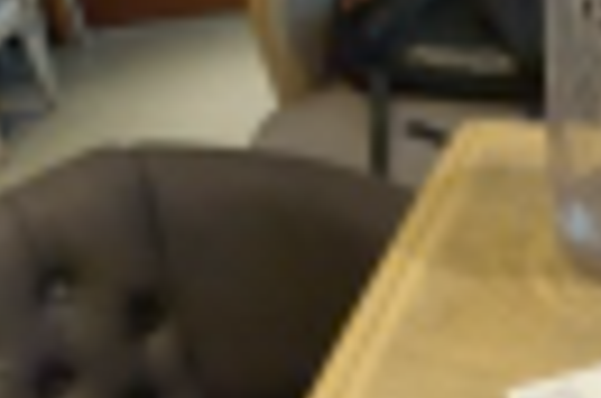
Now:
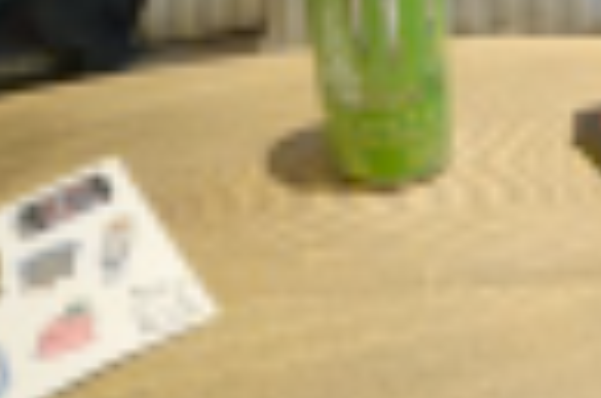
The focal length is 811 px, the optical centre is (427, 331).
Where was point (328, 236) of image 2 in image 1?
out of view
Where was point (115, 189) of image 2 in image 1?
out of view
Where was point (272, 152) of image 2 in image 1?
out of view
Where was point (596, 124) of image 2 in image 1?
out of view
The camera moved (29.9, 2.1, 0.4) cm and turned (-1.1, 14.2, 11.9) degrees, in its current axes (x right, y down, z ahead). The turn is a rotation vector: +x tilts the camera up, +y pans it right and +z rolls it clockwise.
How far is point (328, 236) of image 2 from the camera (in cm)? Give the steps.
In image 1: out of view, so can't triangulate
Depth by eye ≈ 34.0 cm
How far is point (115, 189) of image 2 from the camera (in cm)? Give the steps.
In image 1: out of view, so can't triangulate
Depth by eye ≈ 38.0 cm
